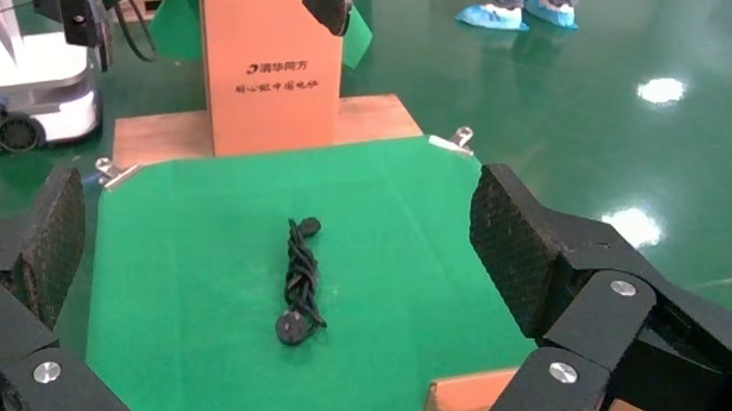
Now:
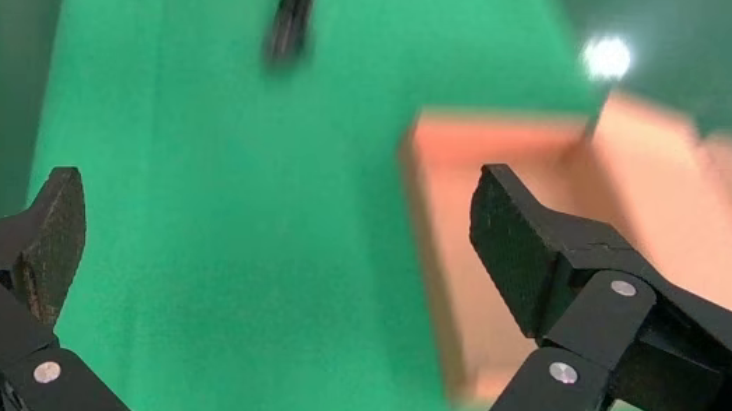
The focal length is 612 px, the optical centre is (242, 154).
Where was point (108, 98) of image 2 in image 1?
[139, 393]
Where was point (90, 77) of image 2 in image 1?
[120, 373]
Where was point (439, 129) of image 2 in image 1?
[457, 375]
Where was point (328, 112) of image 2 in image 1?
[349, 372]
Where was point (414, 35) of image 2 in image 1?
[414, 279]
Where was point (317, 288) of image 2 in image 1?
out of view
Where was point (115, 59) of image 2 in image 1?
[142, 351]
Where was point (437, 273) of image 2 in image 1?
out of view
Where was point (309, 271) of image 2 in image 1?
out of view
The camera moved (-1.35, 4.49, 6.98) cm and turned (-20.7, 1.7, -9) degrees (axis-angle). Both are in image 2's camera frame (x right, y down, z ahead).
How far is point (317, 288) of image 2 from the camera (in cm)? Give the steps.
Same point in image 1: out of view, so can't triangulate
Estimated depth ≈ 51.3 cm
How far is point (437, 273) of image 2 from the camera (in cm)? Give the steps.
Same point in image 1: out of view, so can't triangulate
Estimated depth ≈ 52.1 cm
